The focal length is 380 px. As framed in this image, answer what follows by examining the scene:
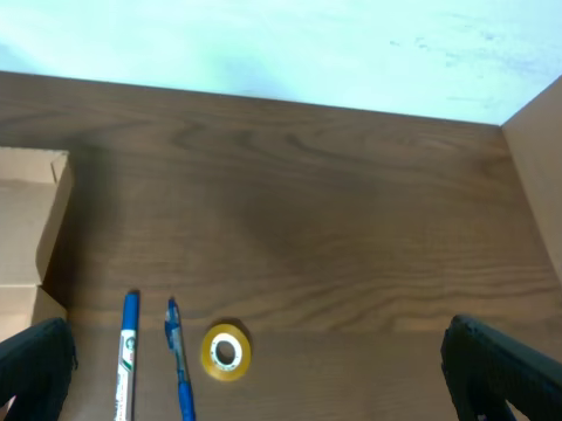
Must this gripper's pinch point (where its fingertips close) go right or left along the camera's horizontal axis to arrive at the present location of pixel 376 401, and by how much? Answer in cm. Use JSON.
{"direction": "right", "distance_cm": 11.3}

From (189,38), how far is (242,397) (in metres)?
0.441

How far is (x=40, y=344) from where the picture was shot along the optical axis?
0.079 m

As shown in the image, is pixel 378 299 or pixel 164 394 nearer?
pixel 164 394

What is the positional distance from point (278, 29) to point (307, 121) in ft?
0.490

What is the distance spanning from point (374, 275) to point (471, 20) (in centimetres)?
34.8

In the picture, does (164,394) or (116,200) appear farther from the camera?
(116,200)

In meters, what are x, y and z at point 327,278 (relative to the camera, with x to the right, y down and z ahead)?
(0.058, 0.086, 0.486)

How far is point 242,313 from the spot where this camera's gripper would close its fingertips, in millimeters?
359

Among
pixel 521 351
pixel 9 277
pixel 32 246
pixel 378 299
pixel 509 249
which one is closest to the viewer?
pixel 521 351

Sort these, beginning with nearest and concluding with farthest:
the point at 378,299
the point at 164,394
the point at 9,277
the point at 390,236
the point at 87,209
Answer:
the point at 9,277 < the point at 164,394 < the point at 87,209 < the point at 378,299 < the point at 390,236

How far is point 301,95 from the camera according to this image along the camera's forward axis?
23.54 inches

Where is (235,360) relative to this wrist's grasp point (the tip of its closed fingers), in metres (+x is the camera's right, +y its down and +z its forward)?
(-0.042, 0.126, 0.308)

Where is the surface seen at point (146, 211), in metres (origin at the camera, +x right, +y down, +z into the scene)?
(-0.169, 0.001, 0.469)

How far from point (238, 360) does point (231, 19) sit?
405mm

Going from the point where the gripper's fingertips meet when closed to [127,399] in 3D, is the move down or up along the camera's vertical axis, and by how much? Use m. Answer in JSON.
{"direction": "down", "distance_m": 0.153}

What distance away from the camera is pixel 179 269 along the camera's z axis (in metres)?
0.446

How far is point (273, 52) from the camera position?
1.705 feet

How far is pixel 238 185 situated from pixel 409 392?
1.074 ft

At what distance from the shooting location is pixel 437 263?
536 millimetres

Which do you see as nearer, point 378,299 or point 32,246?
point 32,246

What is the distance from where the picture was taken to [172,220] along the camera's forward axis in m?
0.471

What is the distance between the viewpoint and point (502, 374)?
7.7 centimetres

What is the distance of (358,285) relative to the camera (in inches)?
19.40

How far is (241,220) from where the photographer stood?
49.4cm

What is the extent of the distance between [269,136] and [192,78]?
5.60 inches

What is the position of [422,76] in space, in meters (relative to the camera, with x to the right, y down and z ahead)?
(0.209, -0.200, 0.579)
